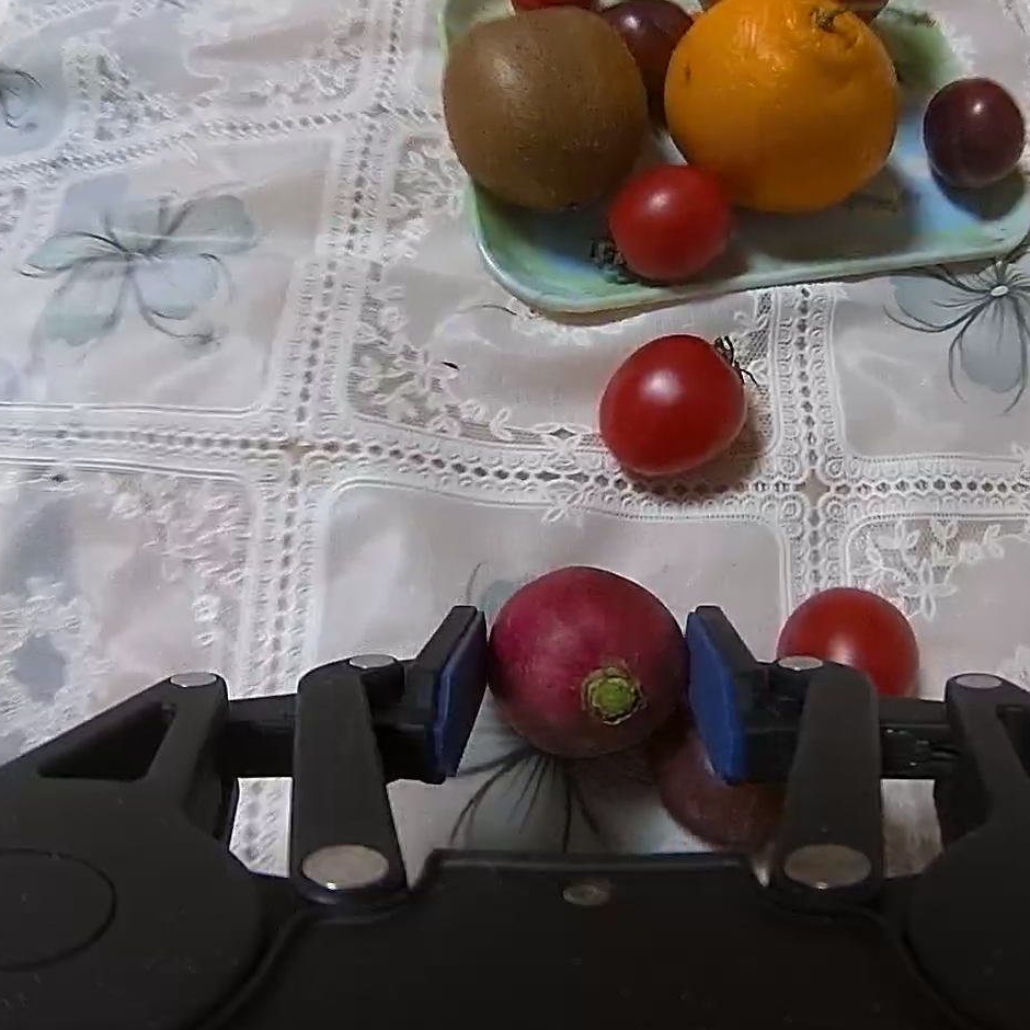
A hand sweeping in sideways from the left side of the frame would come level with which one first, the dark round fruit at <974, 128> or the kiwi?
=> The kiwi
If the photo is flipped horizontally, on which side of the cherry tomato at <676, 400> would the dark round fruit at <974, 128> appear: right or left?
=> Left
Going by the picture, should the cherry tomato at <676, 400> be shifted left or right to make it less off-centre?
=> Left
